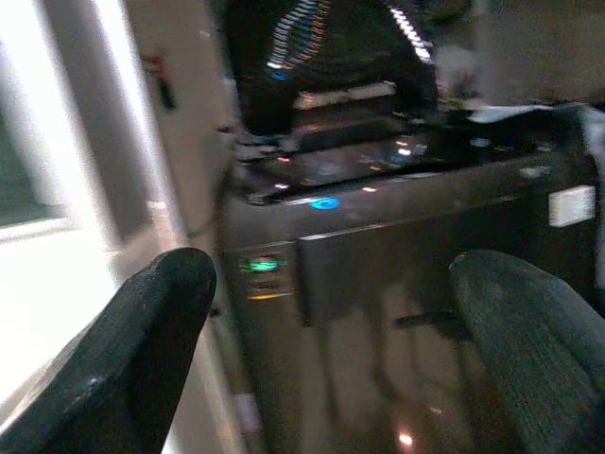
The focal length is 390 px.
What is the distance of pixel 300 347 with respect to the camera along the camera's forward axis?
504 mm

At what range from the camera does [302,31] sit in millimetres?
802

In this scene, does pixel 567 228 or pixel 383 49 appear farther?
pixel 383 49

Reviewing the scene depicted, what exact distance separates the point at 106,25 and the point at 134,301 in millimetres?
399

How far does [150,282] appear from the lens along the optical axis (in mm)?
75

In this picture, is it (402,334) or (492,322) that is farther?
(402,334)

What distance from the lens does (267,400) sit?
522mm

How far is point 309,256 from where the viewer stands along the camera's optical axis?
47.3 cm

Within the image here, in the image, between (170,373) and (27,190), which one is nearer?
(170,373)

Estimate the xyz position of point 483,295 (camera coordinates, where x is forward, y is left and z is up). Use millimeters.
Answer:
(86, -40, -16)

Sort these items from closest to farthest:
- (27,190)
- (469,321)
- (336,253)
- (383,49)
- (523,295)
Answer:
(523,295), (469,321), (27,190), (336,253), (383,49)

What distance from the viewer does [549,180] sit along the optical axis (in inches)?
20.21

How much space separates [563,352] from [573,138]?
1.952ft

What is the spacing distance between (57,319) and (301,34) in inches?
28.52

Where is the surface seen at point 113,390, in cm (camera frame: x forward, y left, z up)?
(5.8, 2.9, -2.5)

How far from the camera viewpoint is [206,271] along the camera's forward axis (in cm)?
9.3

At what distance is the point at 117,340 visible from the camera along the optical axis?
62mm

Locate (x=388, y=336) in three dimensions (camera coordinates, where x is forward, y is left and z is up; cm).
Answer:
(51.3, -11.1, -14.8)

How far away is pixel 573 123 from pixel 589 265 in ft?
0.679

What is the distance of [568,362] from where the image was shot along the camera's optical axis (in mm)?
61

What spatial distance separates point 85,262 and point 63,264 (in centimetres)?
2.0

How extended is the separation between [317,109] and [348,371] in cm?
55.8

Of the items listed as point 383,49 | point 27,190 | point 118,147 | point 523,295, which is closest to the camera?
point 523,295
